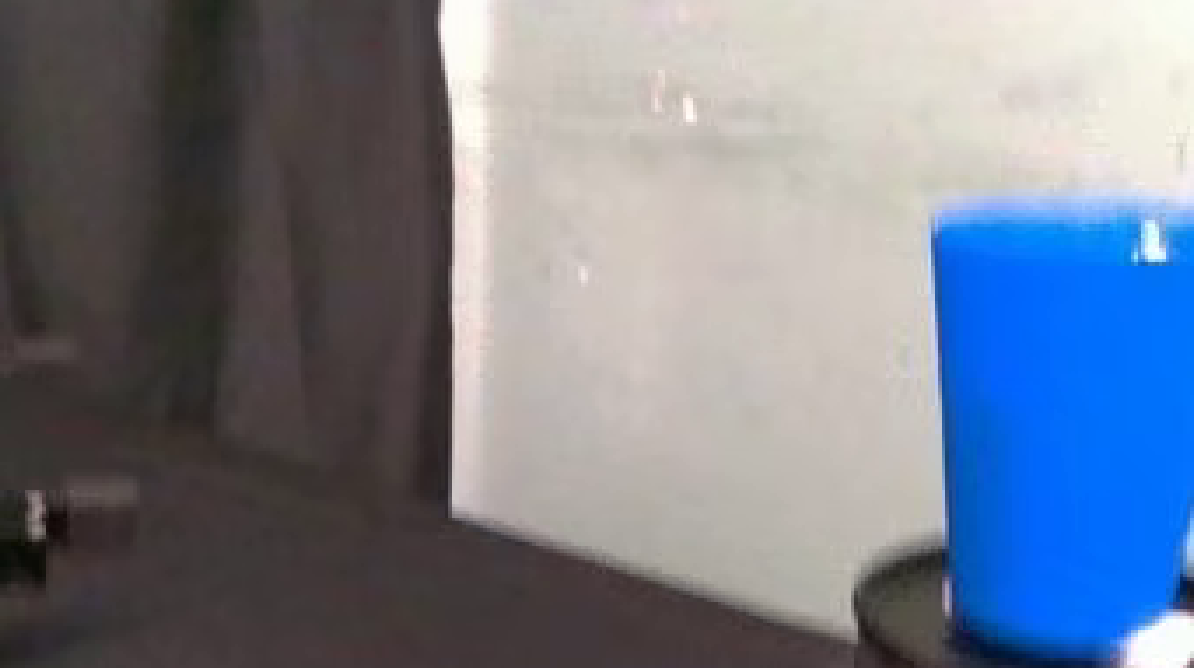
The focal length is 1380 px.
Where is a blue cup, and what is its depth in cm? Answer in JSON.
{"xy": [1090, 313], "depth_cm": 24.5}
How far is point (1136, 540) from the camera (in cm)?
26.4
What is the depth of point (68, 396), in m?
0.891
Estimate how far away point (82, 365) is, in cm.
89.1
